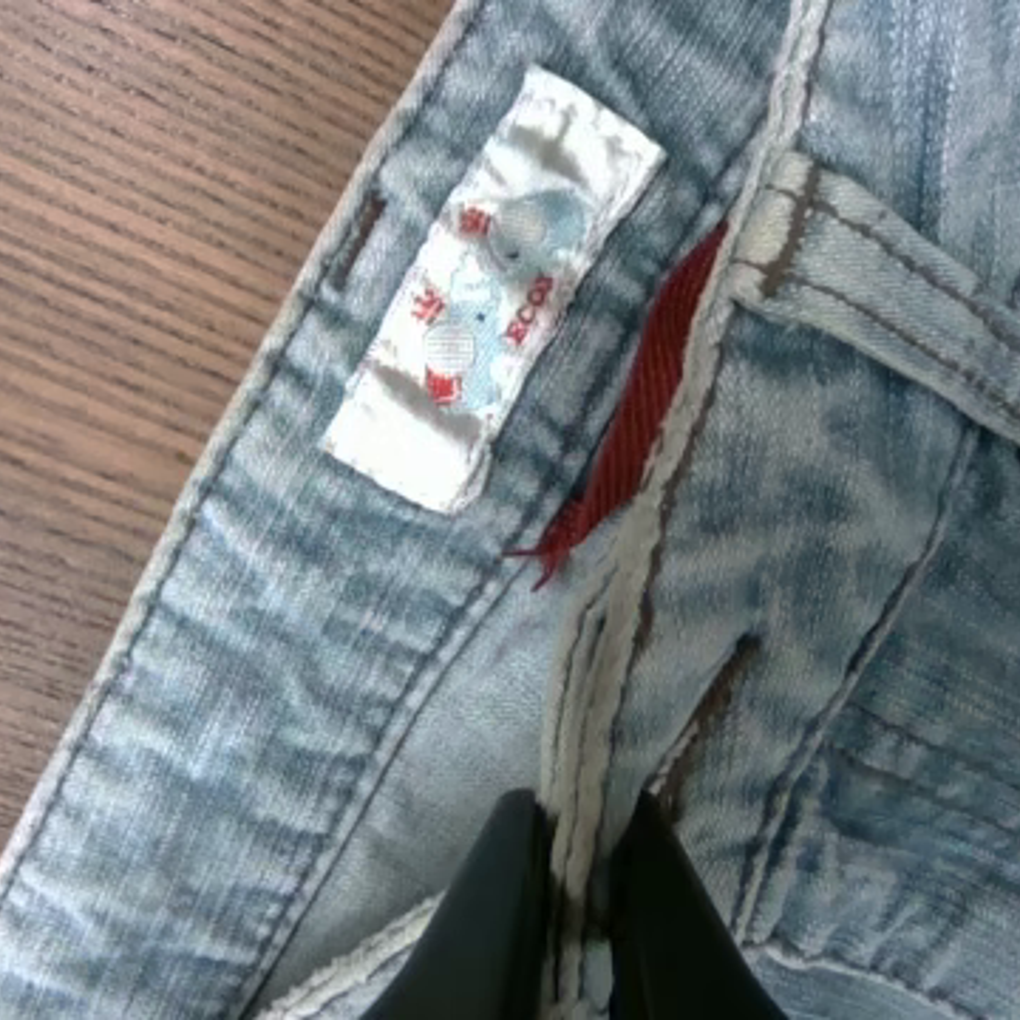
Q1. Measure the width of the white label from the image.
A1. roughly 1.8 centimeters

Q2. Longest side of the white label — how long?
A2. roughly 5.0 centimeters

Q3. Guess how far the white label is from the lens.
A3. roughly 10.4 centimeters

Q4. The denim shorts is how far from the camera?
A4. roughly 12.9 centimeters

